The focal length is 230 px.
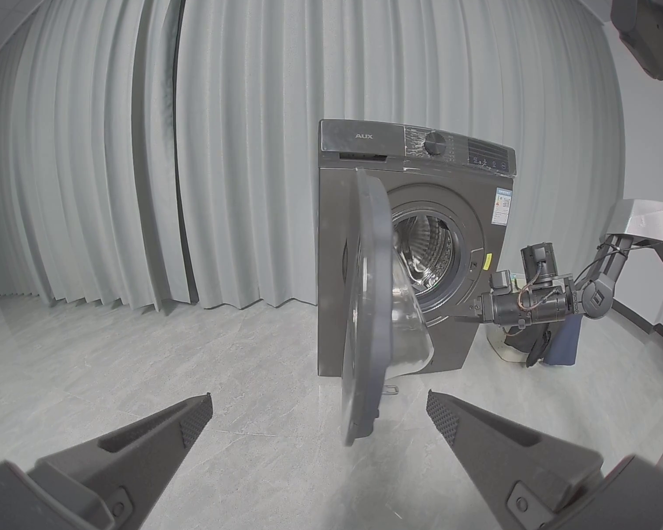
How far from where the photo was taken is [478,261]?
657 millimetres

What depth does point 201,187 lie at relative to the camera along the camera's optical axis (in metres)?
1.028

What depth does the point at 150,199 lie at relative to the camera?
969mm

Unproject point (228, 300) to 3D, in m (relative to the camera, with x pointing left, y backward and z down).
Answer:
(0.602, -1.244, 0.207)

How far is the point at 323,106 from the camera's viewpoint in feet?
3.247

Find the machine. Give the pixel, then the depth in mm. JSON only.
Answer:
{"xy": [420, 175], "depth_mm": 562}

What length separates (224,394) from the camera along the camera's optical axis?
26.72 inches

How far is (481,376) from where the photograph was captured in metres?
0.789

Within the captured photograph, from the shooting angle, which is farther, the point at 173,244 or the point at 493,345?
the point at 173,244

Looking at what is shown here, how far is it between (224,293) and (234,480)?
99.2cm

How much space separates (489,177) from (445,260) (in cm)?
29.7

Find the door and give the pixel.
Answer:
[364, 307]

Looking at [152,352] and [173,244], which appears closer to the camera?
[152,352]

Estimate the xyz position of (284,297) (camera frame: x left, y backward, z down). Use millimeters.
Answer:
(268, -1291, 185)

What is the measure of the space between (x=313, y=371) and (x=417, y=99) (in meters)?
1.344

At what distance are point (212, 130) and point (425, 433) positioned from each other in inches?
58.94

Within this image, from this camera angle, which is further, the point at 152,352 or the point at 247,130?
the point at 247,130

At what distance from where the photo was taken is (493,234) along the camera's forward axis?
628 millimetres

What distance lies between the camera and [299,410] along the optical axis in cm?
65.0
